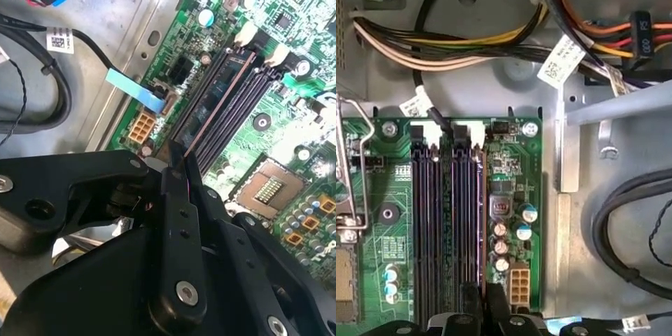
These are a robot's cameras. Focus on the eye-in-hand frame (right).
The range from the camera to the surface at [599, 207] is 21.5 centimeters.
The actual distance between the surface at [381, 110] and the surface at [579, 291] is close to 15.1 centimeters.
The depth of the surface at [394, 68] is 18.8 centimeters.
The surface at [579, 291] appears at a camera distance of 21.5 centimeters.
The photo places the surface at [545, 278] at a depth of 20.8 centimeters.
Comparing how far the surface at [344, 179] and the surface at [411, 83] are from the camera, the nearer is the surface at [344, 179].
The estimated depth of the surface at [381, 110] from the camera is 18.8 centimeters.
